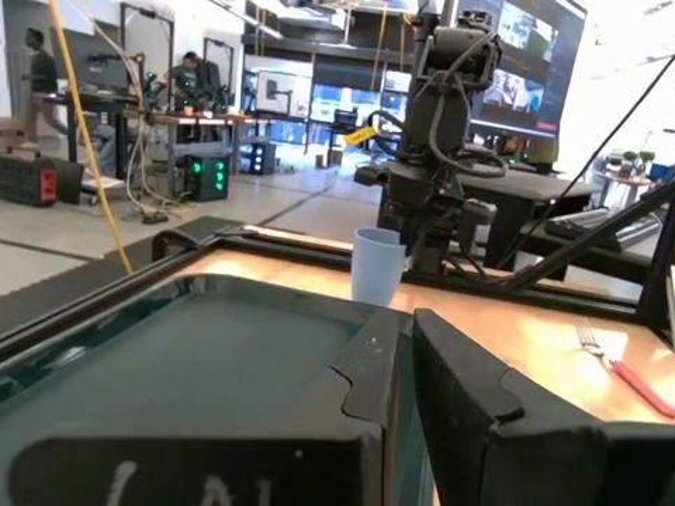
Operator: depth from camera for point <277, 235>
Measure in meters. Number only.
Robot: 0.88
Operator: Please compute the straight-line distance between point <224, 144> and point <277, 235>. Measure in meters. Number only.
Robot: 4.45
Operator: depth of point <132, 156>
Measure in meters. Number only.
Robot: 4.53
